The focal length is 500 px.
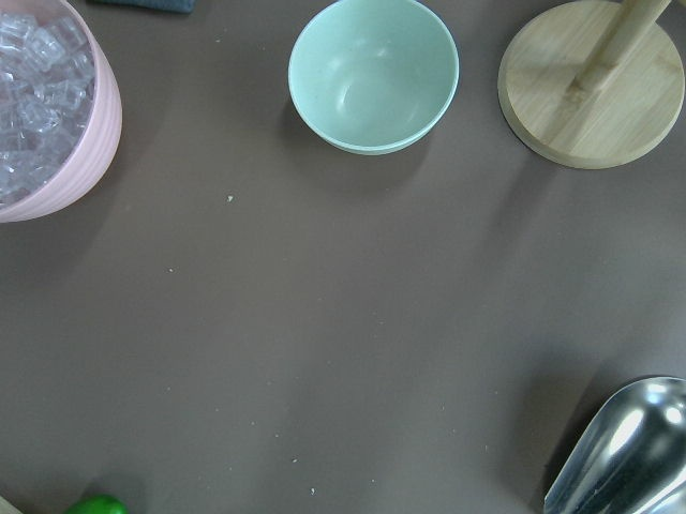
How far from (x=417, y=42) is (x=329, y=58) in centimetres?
7.5

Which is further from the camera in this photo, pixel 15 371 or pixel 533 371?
pixel 15 371

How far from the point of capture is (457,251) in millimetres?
416

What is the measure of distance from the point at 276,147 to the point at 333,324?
16.9cm

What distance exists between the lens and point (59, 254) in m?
0.455

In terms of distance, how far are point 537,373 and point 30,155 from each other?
0.448m

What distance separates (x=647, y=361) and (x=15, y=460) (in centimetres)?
53.3

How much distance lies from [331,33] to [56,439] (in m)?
0.420

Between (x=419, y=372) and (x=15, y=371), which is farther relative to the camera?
(x=15, y=371)

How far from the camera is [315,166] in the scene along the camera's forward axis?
0.443 m

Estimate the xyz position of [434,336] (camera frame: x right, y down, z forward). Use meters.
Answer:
(0.074, 0.067, 0.407)

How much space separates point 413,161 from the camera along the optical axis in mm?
434

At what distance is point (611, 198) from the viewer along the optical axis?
1.345 feet

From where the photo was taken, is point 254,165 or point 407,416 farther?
point 254,165

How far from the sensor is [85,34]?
399 millimetres

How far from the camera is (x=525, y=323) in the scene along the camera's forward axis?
0.401m

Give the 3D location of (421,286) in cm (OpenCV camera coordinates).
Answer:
(6.5, 2.6, 41.5)

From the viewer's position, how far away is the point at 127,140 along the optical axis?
0.467 metres

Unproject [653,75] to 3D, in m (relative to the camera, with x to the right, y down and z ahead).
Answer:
(0.257, -0.150, 0.411)

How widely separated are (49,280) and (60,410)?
11.7 centimetres

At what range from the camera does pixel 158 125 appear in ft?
1.529

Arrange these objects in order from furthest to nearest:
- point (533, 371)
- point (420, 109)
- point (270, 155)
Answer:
point (270, 155), point (420, 109), point (533, 371)

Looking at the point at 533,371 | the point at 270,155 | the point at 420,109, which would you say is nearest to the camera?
the point at 533,371
